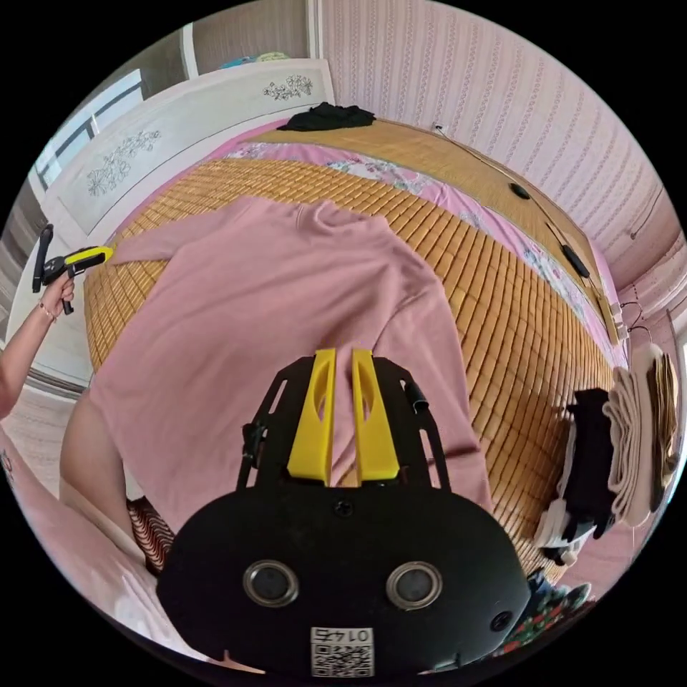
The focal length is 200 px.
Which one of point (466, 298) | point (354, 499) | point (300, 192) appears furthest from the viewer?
point (300, 192)

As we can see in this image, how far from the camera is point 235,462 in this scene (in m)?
0.191

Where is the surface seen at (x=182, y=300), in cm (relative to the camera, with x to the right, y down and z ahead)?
(-26.9, -8.5, 26.0)

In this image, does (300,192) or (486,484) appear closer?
(486,484)

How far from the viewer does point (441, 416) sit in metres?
0.215

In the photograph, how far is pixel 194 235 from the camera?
1.032 ft

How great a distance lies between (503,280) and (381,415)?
38.7 centimetres

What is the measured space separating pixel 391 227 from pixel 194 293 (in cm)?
36.0

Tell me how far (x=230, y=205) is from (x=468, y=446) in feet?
2.073

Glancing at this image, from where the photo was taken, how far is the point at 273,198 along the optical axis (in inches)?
13.80

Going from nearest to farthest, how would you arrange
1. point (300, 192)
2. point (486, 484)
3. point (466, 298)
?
point (486, 484)
point (466, 298)
point (300, 192)

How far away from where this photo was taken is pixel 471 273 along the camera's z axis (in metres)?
0.292

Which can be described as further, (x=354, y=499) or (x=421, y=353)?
(x=421, y=353)

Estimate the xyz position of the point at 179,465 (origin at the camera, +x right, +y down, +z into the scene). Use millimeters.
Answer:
(-213, 145, 179)

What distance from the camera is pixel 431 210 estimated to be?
34.5 cm

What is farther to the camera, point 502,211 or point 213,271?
point 502,211

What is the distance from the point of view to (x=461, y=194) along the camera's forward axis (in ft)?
1.261

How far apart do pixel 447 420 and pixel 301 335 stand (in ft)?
0.680

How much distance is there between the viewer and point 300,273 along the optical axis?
281mm

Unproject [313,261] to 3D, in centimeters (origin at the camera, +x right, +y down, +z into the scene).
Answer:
(-4.9, -13.8, 28.8)

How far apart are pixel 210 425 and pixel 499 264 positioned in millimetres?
550

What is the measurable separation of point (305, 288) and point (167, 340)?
0.230 m

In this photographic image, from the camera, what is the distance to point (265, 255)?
0.293 metres
